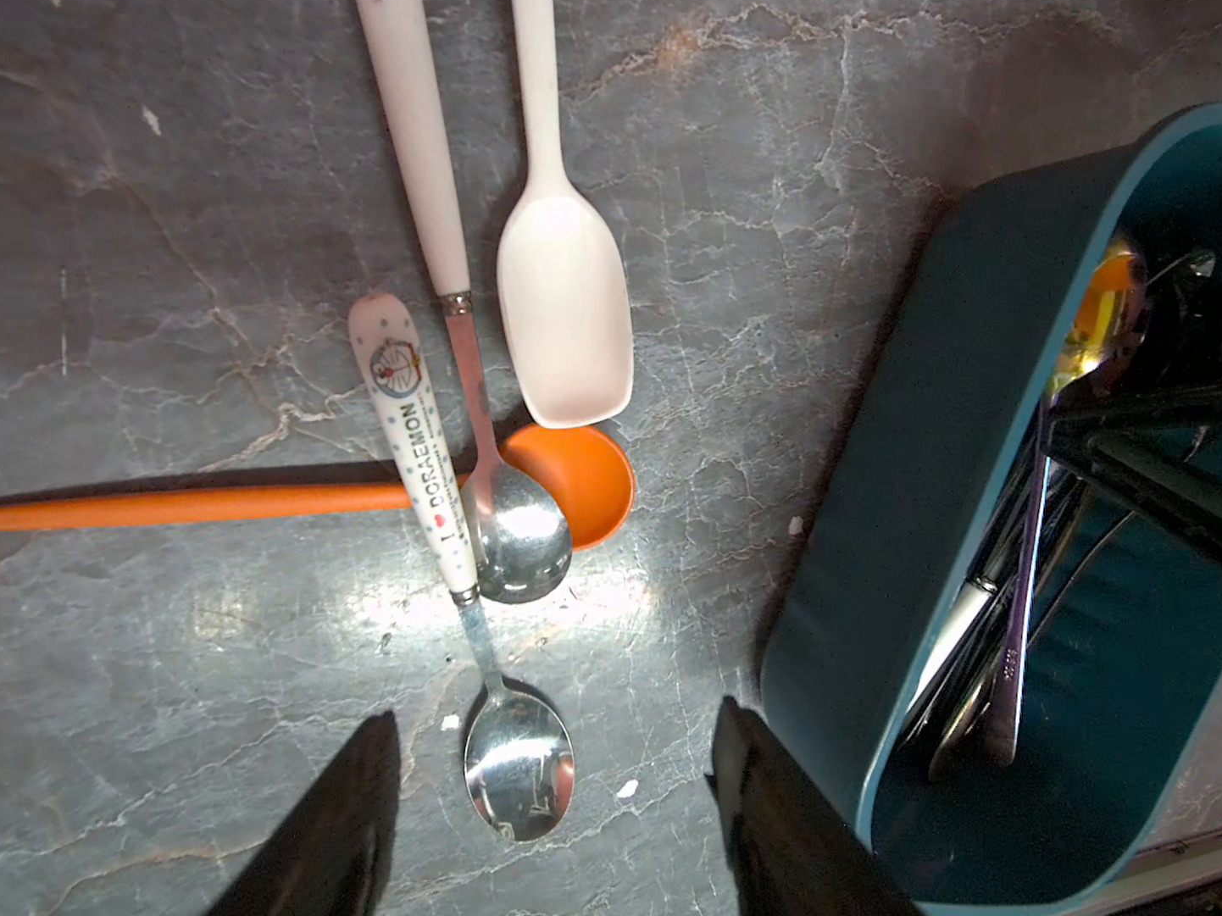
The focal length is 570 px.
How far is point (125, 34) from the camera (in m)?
0.132
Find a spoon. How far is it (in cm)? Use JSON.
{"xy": [563, 288], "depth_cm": 16.3}
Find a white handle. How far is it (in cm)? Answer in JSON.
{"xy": [388, 345], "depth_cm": 13.8}
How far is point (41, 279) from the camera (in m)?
0.136
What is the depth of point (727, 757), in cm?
8.9
